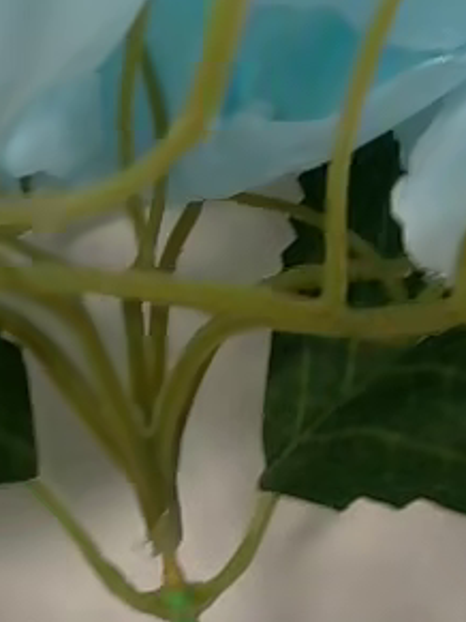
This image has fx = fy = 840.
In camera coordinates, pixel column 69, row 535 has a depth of 12.1 centimeters.
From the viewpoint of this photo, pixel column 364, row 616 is 12.7 centimeters away.
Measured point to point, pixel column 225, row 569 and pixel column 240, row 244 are 4.6 centimeters apart.
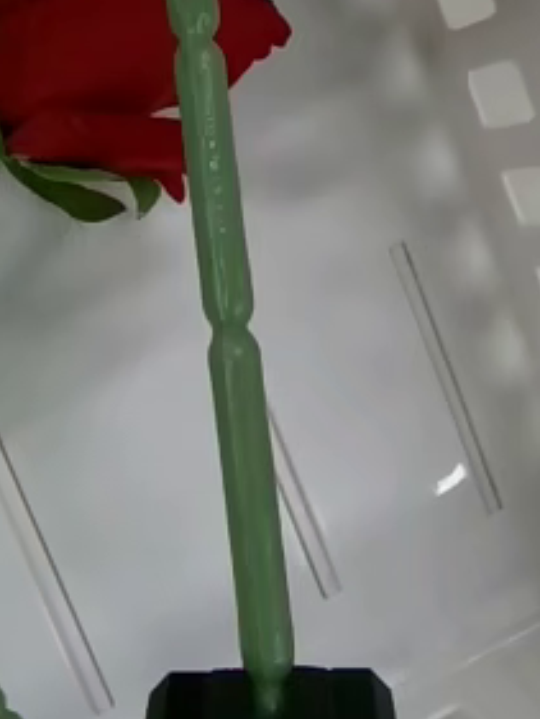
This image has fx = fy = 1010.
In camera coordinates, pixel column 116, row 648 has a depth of 24.6 centimeters.
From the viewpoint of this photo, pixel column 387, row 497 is 25.7 centimeters away.
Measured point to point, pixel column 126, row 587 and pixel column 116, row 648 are 1.4 centimeters apart.
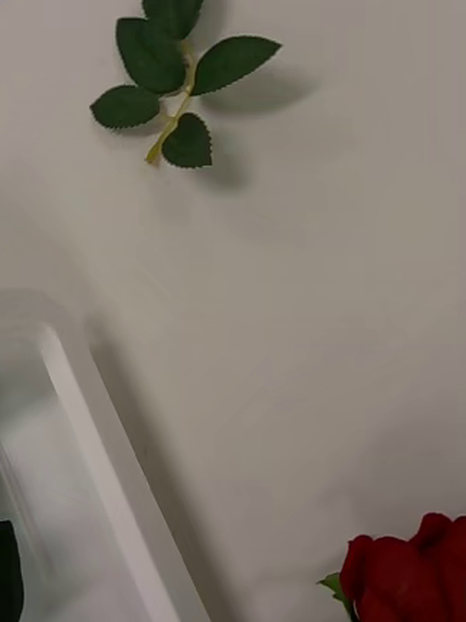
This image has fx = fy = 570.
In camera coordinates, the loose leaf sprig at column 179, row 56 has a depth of 30.8 centimeters.
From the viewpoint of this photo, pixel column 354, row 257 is 28.8 centimeters away.
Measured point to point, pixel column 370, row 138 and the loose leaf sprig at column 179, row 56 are 11.7 centimeters apart.
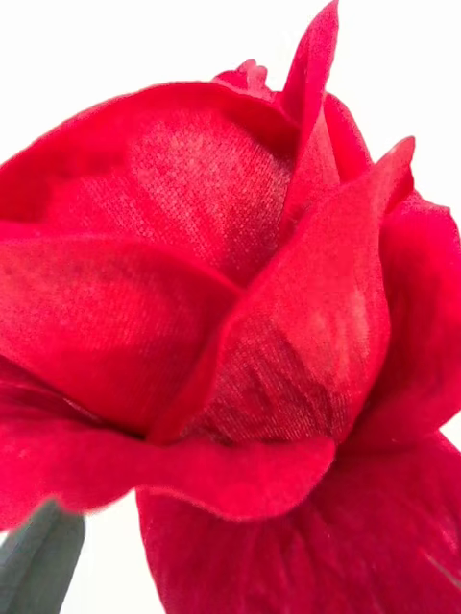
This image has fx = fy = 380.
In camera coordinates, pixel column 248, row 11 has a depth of 8.8 centimeters.
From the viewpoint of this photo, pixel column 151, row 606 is 11.4 centimeters away.
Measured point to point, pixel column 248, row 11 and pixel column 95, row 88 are 4.1 centimeters apart.
